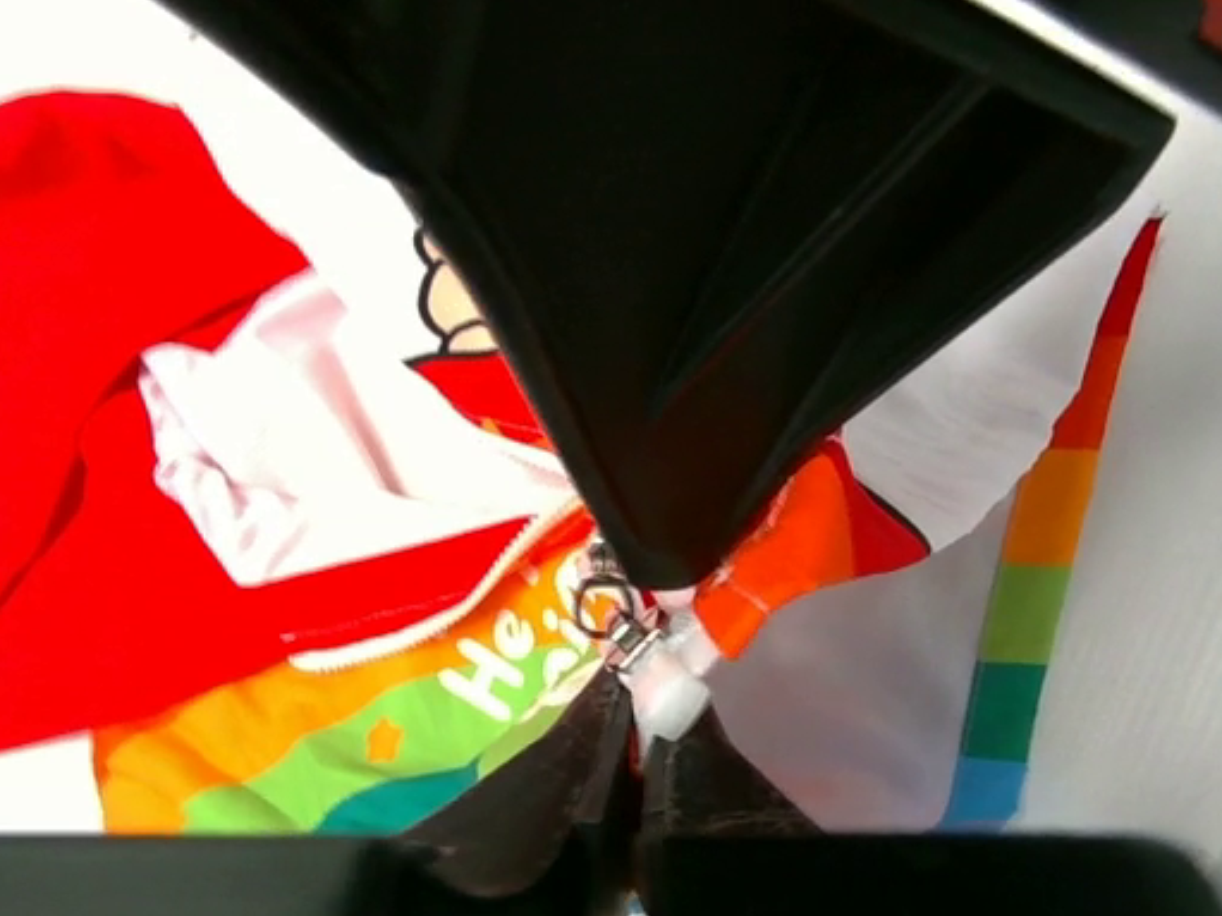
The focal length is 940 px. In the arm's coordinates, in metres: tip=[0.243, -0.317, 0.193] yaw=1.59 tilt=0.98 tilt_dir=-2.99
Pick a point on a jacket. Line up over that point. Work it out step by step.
Jacket: pixel (80, 548)
Spot straight below the gripper: (771, 673)
Gap right in the image: about -0.270 m
Gap up in the image: about 0.048 m
Image right, in the arm's axes = (cos(yaw), sin(yaw)) = (cos(1.59), sin(1.59)) = (-0.019, 1.000)
Image up, in the arm's axes = (-sin(yaw), cos(yaw)) = (-1.000, -0.019)
Move = gap right * image right + gap up * image up = -0.270 * (-0.019, 1.000) + 0.048 * (-1.000, -0.019) = (-0.043, -0.271) m
Target = tip + move = (0.243, -0.317) + (-0.043, -0.271) = (0.200, -0.588) m
Distance to move = sqrt((-0.043)^2 + (-0.271)^2) = 0.274 m
Lined up to begin with (within 0.02 m)? 0.274 >= 0.02, so no
